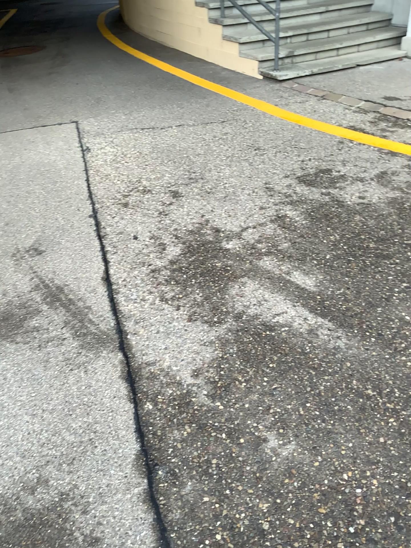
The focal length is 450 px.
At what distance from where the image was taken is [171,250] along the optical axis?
2.46 metres

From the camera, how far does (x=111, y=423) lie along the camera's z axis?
5.36ft

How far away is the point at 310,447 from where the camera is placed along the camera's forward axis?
151cm

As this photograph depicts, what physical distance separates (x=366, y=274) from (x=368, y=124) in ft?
6.74

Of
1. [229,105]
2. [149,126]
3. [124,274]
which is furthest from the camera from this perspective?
[229,105]

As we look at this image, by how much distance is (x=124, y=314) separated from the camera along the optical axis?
82.0 inches

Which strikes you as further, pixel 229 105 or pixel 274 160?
pixel 229 105

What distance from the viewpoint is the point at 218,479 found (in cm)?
145

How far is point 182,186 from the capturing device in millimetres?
3053

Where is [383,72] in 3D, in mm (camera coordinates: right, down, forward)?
(1914, -2093, 4859)

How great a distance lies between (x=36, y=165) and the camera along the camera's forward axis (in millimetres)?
3451

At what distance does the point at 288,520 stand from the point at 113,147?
3021 mm

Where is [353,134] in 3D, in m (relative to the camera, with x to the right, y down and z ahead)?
(1.18, -1.05, 3.59)

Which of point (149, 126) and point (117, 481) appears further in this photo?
point (149, 126)

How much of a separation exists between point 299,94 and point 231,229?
2.54m

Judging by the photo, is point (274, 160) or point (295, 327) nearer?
point (295, 327)

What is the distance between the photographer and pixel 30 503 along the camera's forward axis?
1.43m

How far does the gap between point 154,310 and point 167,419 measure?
1.92 ft

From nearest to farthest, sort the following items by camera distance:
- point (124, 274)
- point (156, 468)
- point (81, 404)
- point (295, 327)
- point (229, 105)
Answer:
point (156, 468) → point (81, 404) → point (295, 327) → point (124, 274) → point (229, 105)

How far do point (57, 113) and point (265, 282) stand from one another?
10.3 ft

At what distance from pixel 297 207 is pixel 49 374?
1.70 metres

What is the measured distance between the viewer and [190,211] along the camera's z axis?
2775 millimetres

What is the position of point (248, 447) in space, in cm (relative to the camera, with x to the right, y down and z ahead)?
(15, 60, 152)
